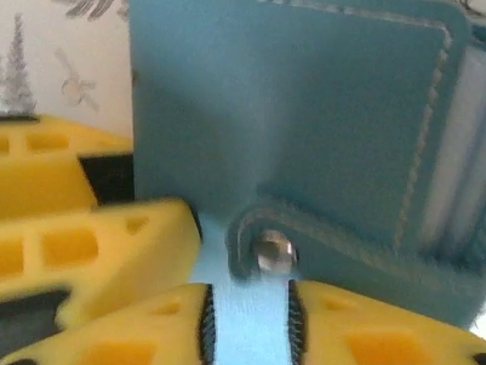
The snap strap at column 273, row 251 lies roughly 1.1 cm from the fingertips.
